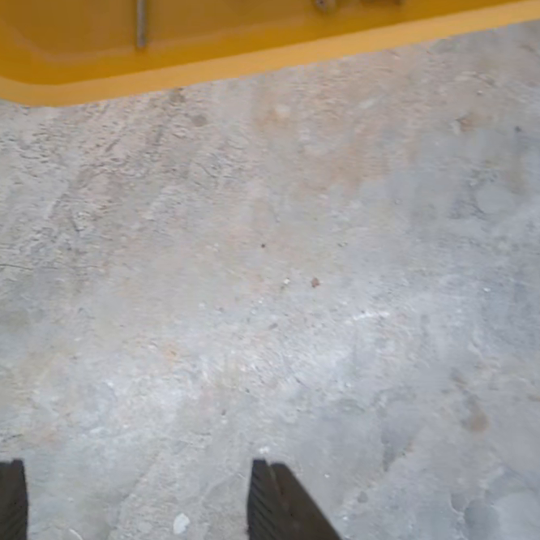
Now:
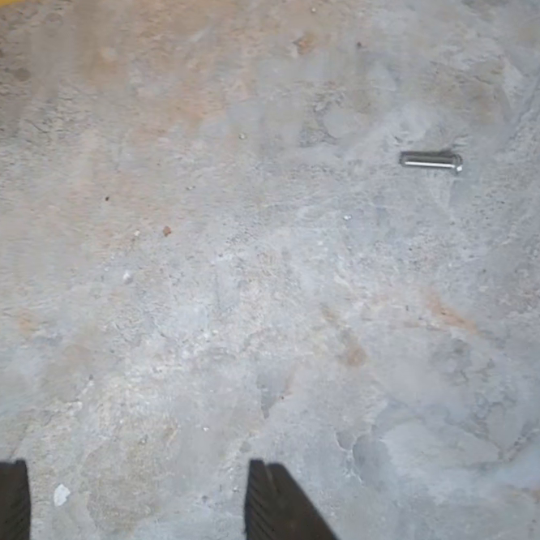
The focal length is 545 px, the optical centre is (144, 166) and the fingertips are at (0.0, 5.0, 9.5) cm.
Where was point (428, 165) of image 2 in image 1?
out of view
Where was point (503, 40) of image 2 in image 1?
out of view
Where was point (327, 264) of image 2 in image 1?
[462, 332]
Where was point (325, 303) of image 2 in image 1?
[456, 368]
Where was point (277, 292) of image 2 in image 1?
[412, 352]
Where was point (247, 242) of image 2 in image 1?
[389, 301]
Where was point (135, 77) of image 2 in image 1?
[305, 135]
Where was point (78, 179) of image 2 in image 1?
[238, 224]
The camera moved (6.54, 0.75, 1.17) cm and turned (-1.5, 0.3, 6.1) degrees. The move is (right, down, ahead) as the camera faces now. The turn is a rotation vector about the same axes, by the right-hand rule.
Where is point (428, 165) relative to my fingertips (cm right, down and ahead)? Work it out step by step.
In image 1: out of view, so can't triangulate
Estimated depth: about 21.3 cm
Right of the camera = (x - centre x) * depth / focal length = (428 - 144) * 21.3 / 545 = 11.1 cm
Down from the camera = (y - centre y) * depth / focal length = (165 - 166) * 21.3 / 545 = 0.0 cm
From the fingertips = (right, down, depth) - fingertips = (11.1, 0.0, 21.3) - (0.0, 5.0, 9.5) = (11.1, -5.0, 11.8) cm
Would closing now pinch that exact spot? no
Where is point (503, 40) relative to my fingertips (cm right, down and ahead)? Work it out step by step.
In image 1: out of view, so can't triangulate
Estimated depth: about 21.0 cm
Right of the camera: about 13.9 cm
Down from the camera: about -4.6 cm
From the fingertips = (right, down, depth) - fingertips = (13.9, -4.6, 21.0) - (0.0, 5.0, 9.5) = (13.9, -9.6, 11.5) cm
Would closing now pinch that exact spot? no
